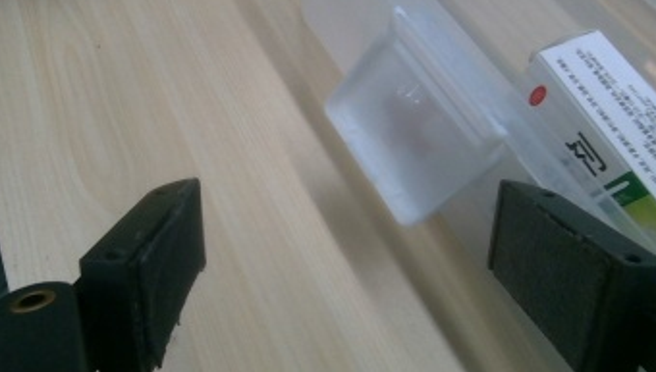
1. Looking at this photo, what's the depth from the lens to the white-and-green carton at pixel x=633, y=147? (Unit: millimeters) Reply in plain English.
From where the picture was taken, the white-and-green carton at pixel x=633, y=147 is about 137 millimeters away.
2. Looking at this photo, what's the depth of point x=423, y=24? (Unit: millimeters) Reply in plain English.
From where the picture was taken, point x=423, y=24 is about 150 millimeters away.
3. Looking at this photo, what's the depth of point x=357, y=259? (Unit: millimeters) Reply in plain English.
From where the picture was taken, point x=357, y=259 is about 217 millimeters away.
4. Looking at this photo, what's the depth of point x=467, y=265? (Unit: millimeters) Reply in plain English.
From where the picture was taken, point x=467, y=265 is about 218 millimeters away.
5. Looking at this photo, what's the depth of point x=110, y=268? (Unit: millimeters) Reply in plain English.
From where the picture was taken, point x=110, y=268 is about 65 millimeters away.
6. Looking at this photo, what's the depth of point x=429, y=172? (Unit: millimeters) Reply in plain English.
From where the picture was taken, point x=429, y=172 is about 162 millimeters away.
